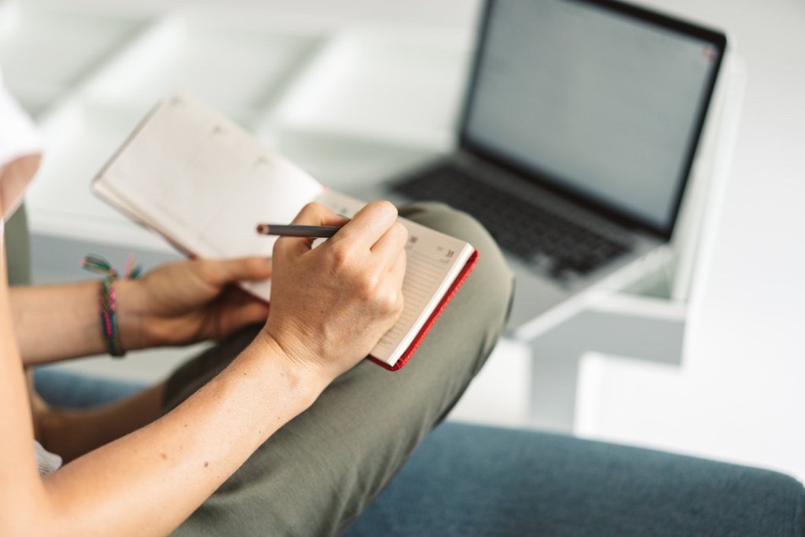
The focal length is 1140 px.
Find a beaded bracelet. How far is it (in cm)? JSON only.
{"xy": [109, 299], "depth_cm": 80.5}
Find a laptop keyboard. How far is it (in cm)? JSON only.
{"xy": [519, 224], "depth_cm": 103.3}
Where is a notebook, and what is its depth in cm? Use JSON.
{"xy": [249, 192], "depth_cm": 81.3}
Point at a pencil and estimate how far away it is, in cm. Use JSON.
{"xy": [297, 230], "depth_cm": 66.7}
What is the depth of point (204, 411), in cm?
64.0
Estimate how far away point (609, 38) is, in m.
0.996
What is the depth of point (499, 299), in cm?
75.4
